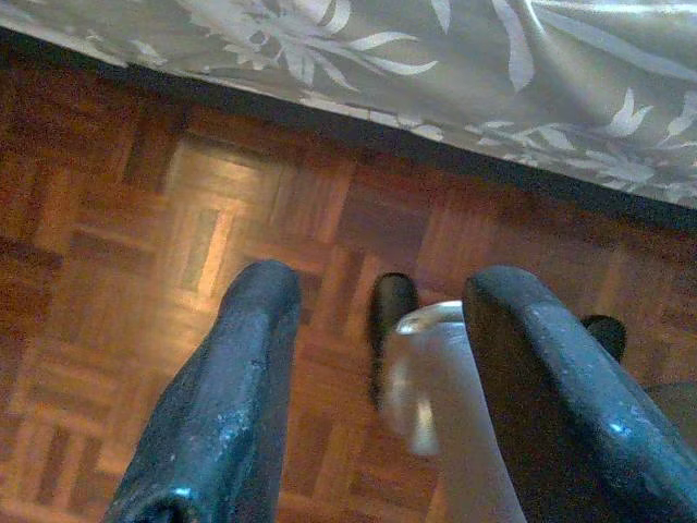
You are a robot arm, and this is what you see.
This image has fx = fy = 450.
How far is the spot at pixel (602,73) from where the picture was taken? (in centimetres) 29.0
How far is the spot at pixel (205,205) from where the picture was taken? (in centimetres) 66.8
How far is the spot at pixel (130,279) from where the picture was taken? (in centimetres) 67.6
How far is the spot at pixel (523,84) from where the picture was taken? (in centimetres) 31.9
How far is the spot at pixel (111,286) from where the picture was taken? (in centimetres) 67.8
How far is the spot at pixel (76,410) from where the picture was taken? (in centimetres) 69.0
